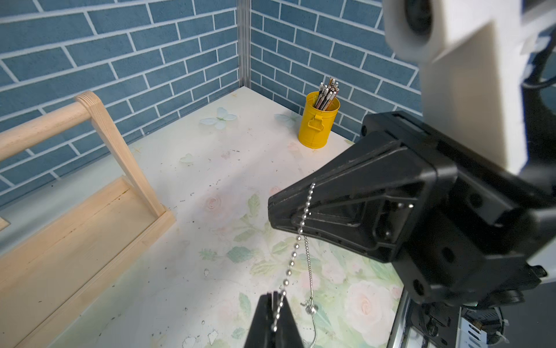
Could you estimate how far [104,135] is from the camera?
9.23 inches

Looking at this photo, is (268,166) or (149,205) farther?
(268,166)

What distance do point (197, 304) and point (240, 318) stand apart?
7.5 centimetres

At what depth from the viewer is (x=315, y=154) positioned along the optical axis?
563 mm

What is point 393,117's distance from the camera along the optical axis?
0.120m

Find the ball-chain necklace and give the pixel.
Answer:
(298, 239)

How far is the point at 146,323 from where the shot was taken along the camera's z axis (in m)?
0.303

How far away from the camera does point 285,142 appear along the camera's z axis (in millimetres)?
582

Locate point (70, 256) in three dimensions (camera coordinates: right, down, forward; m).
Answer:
(-0.360, 0.116, 0.347)

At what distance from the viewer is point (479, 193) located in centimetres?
7.6

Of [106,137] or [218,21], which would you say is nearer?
[106,137]

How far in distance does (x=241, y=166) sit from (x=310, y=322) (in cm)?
35.0

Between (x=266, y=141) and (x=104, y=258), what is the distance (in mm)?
439

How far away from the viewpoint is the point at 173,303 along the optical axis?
32.2 centimetres

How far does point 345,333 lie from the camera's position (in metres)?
0.320

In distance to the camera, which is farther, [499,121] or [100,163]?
[100,163]

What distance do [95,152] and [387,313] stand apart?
73.4 centimetres

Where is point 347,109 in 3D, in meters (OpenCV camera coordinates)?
(0.235, -0.223, 0.602)
